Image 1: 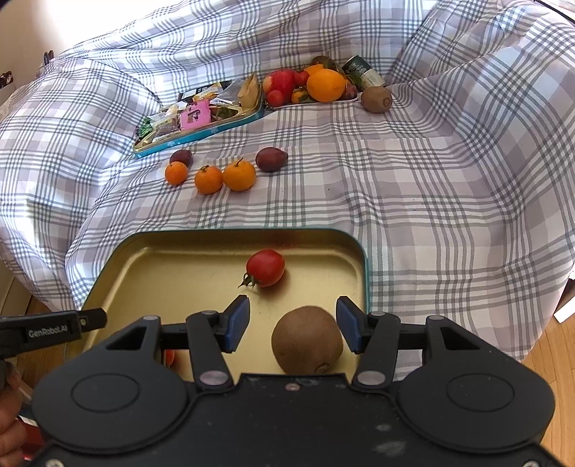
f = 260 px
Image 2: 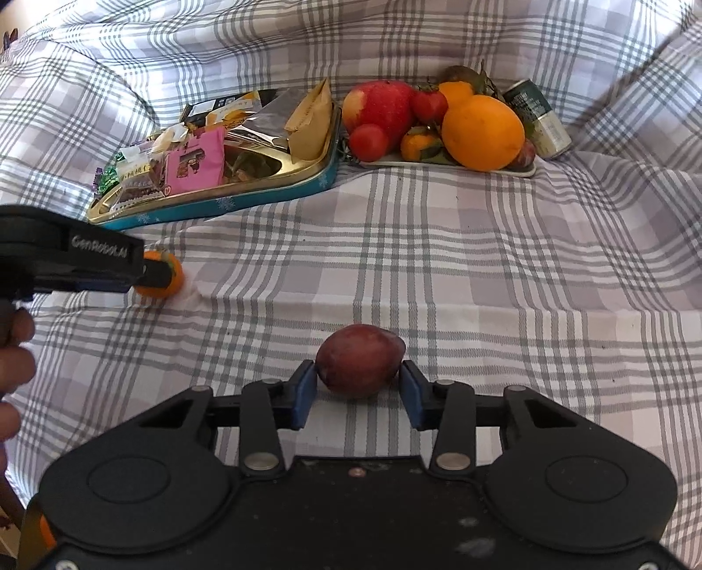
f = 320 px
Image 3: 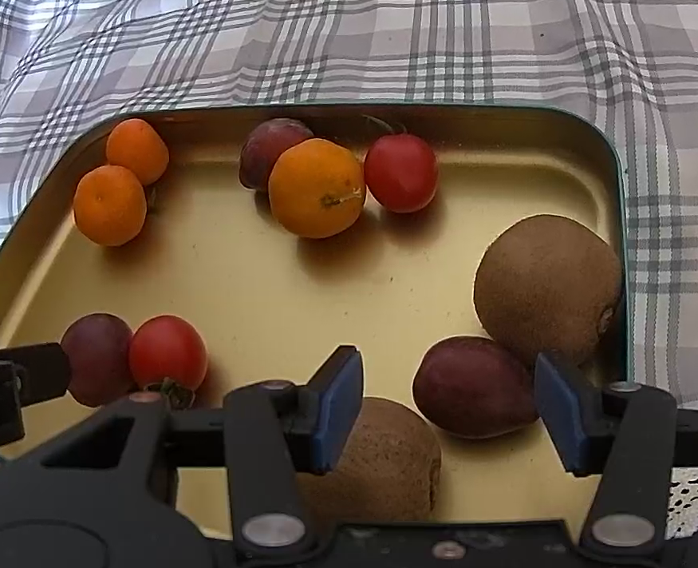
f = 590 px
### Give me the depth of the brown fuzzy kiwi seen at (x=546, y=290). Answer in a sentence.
The camera depth at the brown fuzzy kiwi seen at (x=546, y=290) is 19.7 centimeters.

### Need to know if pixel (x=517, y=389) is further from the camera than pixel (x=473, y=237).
No

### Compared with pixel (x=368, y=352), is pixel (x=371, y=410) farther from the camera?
No

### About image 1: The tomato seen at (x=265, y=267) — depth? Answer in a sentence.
The camera depth at the tomato seen at (x=265, y=267) is 24.8 centimeters.

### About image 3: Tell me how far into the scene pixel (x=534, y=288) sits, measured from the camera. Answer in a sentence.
The distance from the camera to pixel (x=534, y=288) is 19.9 centimeters.

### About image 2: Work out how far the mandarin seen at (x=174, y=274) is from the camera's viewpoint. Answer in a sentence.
The mandarin seen at (x=174, y=274) lies at roughly 19.8 centimeters from the camera.

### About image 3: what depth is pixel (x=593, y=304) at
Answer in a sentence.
In camera coordinates, pixel (x=593, y=304) has a depth of 19.4 centimeters.

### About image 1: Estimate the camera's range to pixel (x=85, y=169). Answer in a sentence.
The camera depth at pixel (x=85, y=169) is 44.0 centimeters.

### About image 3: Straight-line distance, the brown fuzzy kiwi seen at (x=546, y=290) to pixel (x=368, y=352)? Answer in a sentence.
The real-world distance between the brown fuzzy kiwi seen at (x=546, y=290) and pixel (x=368, y=352) is approximately 8.2 centimeters.

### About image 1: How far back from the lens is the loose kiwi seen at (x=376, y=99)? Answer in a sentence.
The picture puts the loose kiwi seen at (x=376, y=99) at a depth of 41.2 centimeters.

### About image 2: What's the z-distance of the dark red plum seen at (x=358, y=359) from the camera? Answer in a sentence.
The distance from the camera to the dark red plum seen at (x=358, y=359) is 12.7 centimeters.

